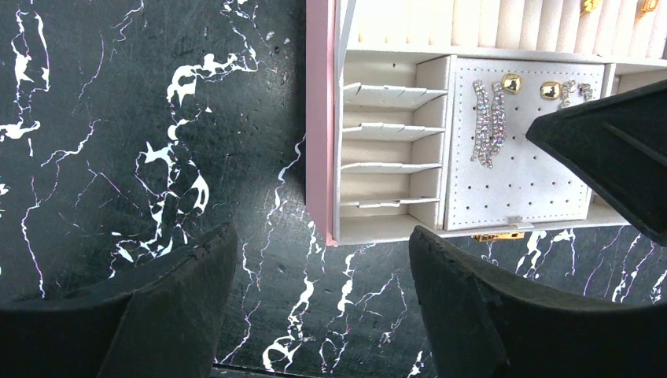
Depth-wise, along the approach, the jewelry seen at (568,86) lies in front of the fingers by 9.2 cm.
Relative to my fingers, the jewelry seen at (568,86) is on my right.
The gold stud seen at (510,79) is at a depth of 18.9 cm.
To center on the gold stud seen at (510,79), the arm must translate right.
